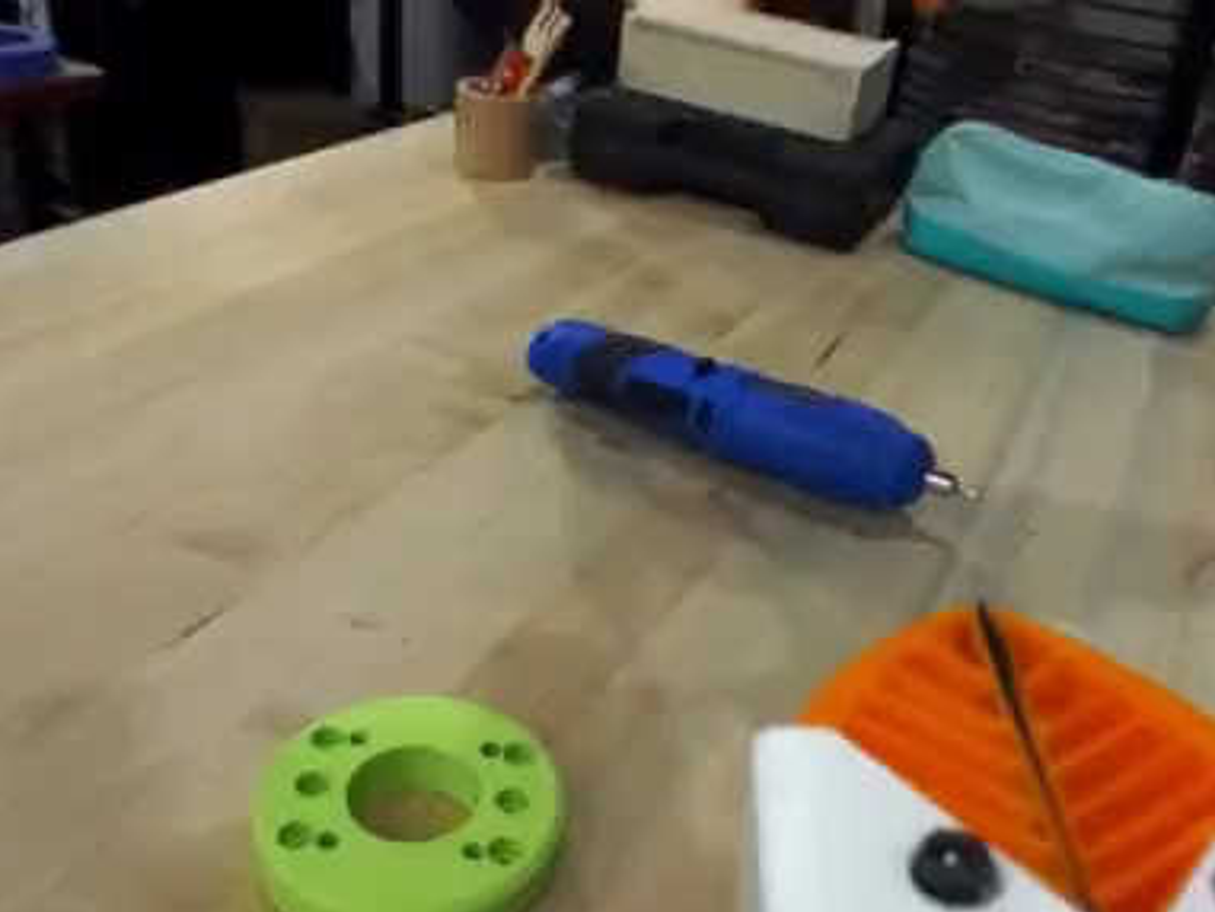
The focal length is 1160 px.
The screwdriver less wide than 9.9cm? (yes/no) Yes.
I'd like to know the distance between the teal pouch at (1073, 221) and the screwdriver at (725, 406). Roughly 40.9cm.
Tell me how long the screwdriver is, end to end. Roughly 22.5cm.
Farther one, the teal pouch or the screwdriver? The teal pouch.
